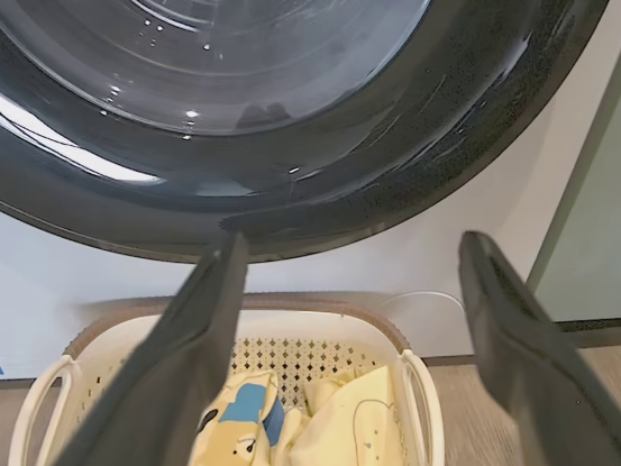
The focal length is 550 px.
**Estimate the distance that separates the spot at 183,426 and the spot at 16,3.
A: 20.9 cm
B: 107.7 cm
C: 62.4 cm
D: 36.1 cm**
D

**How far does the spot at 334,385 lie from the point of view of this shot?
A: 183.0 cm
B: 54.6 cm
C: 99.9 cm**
B

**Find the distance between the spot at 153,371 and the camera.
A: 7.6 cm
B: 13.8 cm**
A

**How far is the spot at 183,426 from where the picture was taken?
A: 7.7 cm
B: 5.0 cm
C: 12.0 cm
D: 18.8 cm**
A

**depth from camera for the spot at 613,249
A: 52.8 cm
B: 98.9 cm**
A

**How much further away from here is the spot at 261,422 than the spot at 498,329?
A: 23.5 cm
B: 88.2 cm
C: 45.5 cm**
C

